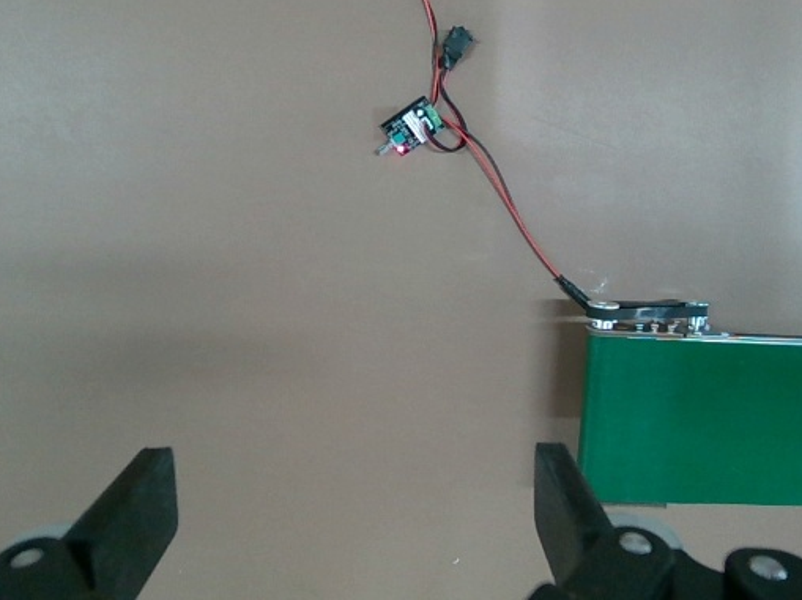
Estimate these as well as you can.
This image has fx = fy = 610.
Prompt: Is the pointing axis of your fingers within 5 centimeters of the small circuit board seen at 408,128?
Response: No.

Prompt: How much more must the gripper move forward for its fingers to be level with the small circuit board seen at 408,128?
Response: Roughly 409 millimeters.

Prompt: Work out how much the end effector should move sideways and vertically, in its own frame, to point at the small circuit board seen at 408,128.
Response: Right 20 millimeters; up 119 millimeters.

